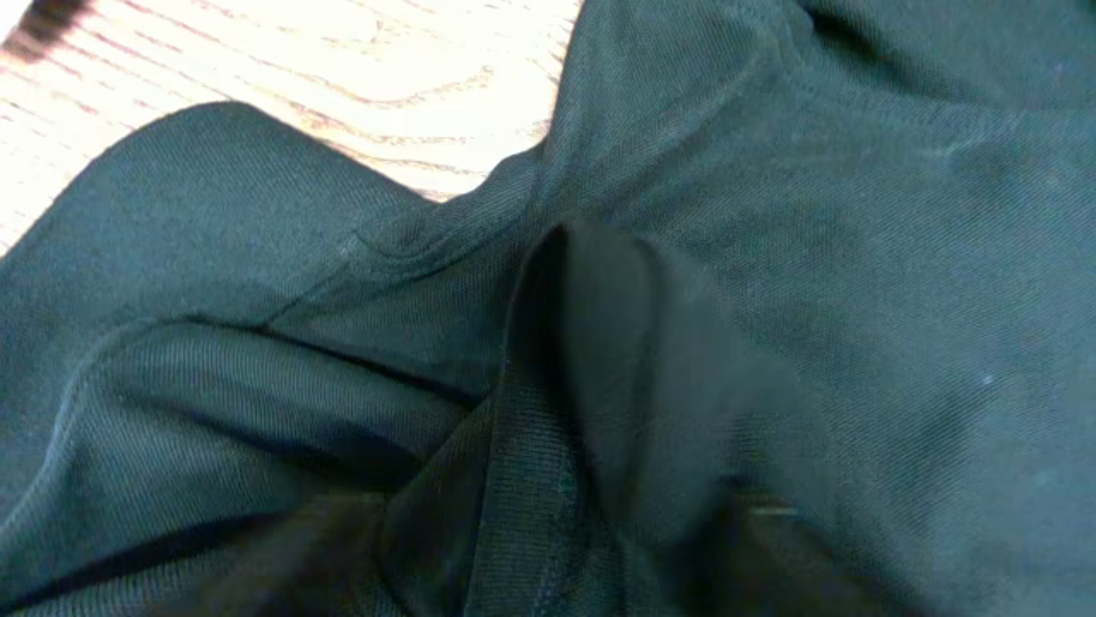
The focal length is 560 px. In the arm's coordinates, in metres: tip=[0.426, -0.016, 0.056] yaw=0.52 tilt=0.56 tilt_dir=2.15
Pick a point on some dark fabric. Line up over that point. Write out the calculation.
Dark fabric: pixel (747, 299)
Where the gripper would land: (553, 459)
Offset right in the picture ≈ 0.053 m
Offset up in the picture ≈ 0.042 m
Picture right, in the arm's axes = (cos(yaw), sin(yaw)) = (cos(0.52), sin(0.52)) = (0.868, 0.497)
Picture up, in the arm's axes = (-sin(yaw), cos(yaw)) = (-0.497, 0.868)
Move = offset right · picture right + offset up · picture up = 0.053 · (0.868, 0.497) + 0.042 · (-0.497, 0.868) = (0.025, 0.063) m
New position = tip + move = (0.426, -0.016) + (0.025, 0.063) = (0.451, 0.047) m
Length of the move = √(0.025² + 0.063²) = 0.068 m
Lined up to begin with (within 0.02 m)? 0.068 ≥ 0.02, so no
